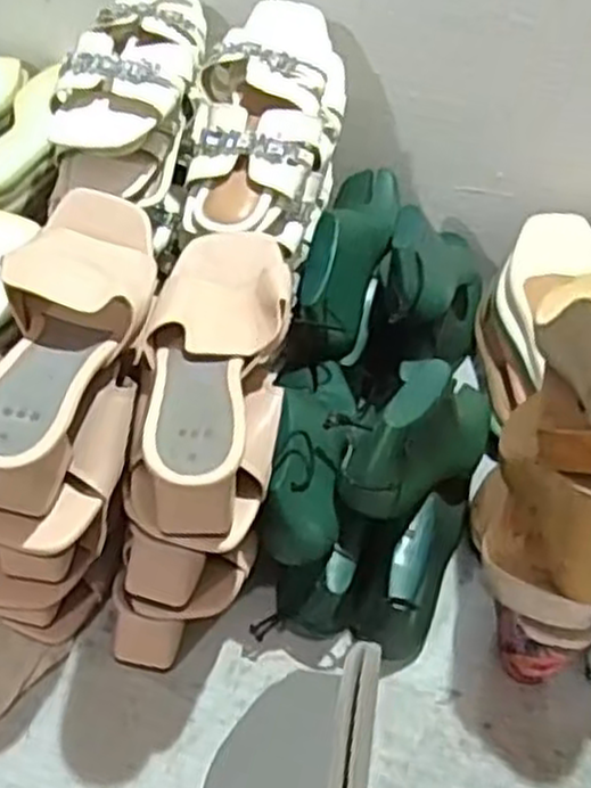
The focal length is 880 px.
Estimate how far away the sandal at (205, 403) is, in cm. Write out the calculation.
Edges: (244, 232), (162, 533)
Actual size parallel to the image plane: about 20.6 cm
Size in the image = sqrt((244 - 162)^2 + (533 - 232)^2) = 312 px
Distance from the camera = focal length * actual size / size in the image = 880 * 20.6 / 312 = 58.1 cm
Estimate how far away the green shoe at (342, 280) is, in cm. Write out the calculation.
Edges: (370, 169), (315, 364)
Actual size parallel to the image plane: about 19.3 cm
Size in the image = sqrt((370 - 315)^2 + (364 - 169)^2) = 203 px
Distance from the camera = focal length * actual size / size in the image = 880 * 19.3 / 203 = 83.7 cm
